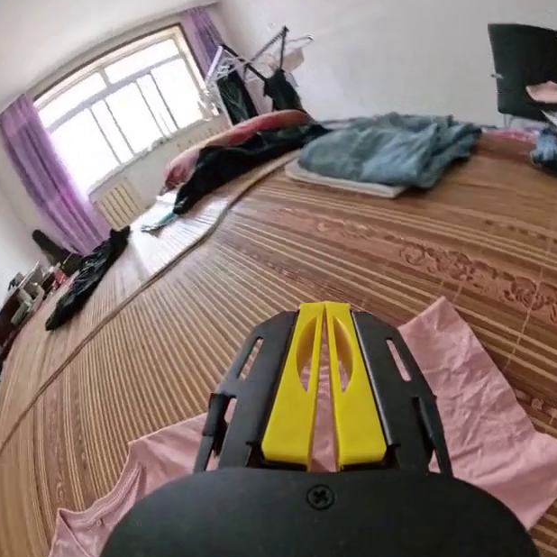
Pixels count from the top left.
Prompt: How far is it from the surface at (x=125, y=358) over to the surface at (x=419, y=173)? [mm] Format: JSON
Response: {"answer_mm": 654}

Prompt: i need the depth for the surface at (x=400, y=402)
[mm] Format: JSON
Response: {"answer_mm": 67}

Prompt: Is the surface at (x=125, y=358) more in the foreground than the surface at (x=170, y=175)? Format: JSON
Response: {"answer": true}

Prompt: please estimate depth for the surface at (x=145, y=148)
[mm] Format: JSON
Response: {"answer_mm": 3572}

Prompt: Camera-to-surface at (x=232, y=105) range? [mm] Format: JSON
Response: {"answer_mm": 2425}

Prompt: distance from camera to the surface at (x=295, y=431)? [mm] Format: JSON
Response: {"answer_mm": 65}

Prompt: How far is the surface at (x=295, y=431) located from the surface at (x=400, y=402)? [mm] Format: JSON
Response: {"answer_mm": 34}

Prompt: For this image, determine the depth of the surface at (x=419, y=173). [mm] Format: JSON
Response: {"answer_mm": 414}

